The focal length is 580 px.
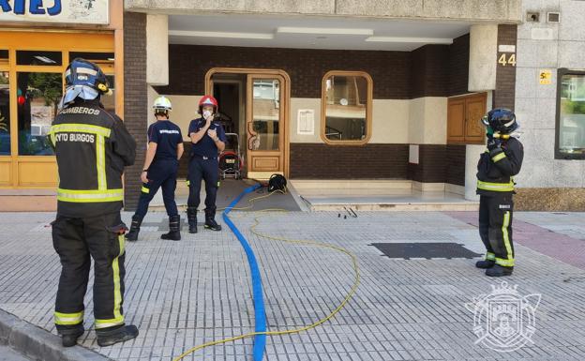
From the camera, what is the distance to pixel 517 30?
445 inches

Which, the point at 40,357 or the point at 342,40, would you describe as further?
the point at 342,40

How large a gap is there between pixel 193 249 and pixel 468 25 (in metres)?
7.38

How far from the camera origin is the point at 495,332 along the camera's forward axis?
4738mm

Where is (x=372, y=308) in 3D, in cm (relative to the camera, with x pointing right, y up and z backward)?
(74, -119, -532)

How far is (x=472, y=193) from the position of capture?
11.9m

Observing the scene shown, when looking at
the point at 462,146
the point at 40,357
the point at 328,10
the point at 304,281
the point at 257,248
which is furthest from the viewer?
the point at 462,146

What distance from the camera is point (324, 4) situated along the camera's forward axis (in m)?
10.7

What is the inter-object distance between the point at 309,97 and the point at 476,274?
8.37 metres

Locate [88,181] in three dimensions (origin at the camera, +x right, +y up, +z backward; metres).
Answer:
(-1.51, -0.01, -4.27)

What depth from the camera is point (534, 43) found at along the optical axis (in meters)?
11.4

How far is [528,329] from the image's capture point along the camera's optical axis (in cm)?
482

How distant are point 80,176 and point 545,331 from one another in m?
3.92

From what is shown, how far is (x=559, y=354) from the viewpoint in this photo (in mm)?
4305

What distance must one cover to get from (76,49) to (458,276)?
821 cm

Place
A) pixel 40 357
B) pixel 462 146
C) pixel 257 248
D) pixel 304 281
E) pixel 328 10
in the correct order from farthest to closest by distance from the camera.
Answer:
pixel 462 146 > pixel 328 10 > pixel 257 248 > pixel 304 281 > pixel 40 357

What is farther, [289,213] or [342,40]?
[342,40]

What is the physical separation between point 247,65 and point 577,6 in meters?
7.21

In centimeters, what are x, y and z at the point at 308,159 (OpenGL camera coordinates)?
(41, 51, -1437)

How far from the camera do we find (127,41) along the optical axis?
10570 mm

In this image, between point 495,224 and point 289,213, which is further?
point 289,213

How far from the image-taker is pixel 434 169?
1367cm

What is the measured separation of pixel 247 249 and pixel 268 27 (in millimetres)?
6057
